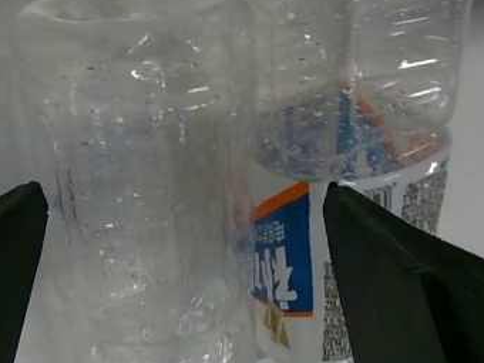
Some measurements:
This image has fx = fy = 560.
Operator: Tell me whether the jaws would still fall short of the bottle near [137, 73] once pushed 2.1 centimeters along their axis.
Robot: yes
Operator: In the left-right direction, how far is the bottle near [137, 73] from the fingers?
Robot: left by 1.5 centimeters
